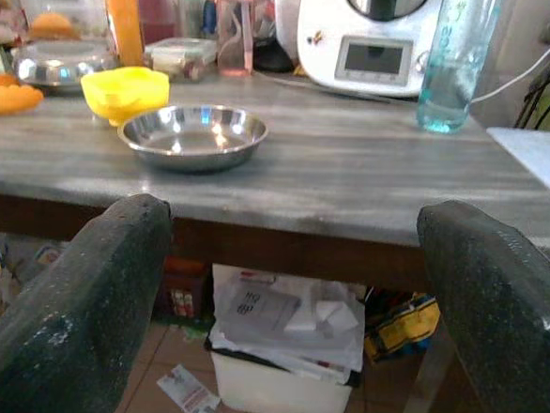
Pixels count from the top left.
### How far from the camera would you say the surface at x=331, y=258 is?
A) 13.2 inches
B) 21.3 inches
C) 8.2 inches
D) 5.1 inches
A

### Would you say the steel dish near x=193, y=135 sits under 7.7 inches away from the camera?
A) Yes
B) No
B

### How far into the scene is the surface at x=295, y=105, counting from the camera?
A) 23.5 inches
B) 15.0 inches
A

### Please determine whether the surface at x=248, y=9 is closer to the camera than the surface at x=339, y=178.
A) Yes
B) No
B

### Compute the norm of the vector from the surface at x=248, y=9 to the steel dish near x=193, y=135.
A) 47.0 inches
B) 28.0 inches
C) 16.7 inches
C

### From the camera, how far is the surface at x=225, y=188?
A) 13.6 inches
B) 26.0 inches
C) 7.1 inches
A

